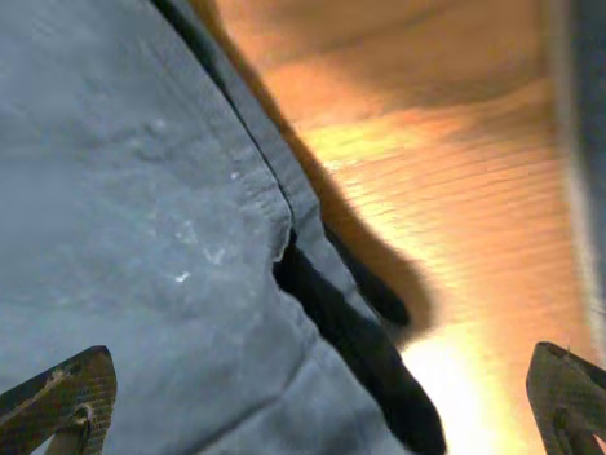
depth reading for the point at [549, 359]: 8.5 cm
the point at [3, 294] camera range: 20.7 cm
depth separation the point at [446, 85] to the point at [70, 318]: 4.6 cm
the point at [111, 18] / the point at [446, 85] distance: 13.7 cm
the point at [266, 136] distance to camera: 17.3 cm
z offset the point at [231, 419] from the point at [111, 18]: 3.3 cm
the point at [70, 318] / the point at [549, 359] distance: 20.4 cm
